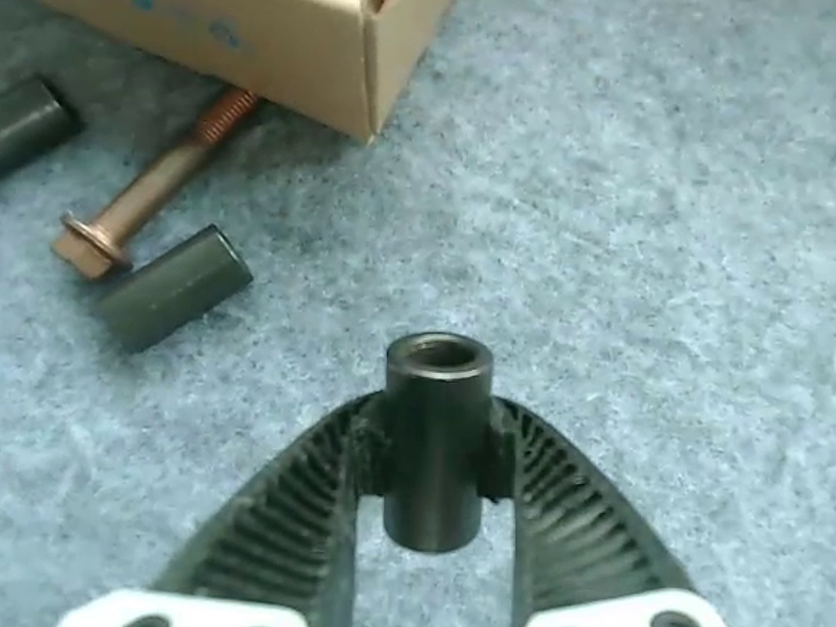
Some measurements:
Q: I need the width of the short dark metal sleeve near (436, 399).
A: 0.6 inches
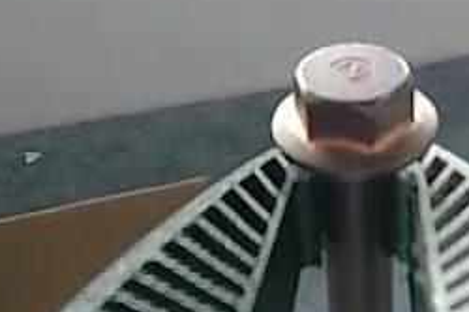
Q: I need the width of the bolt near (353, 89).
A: 0.7 inches
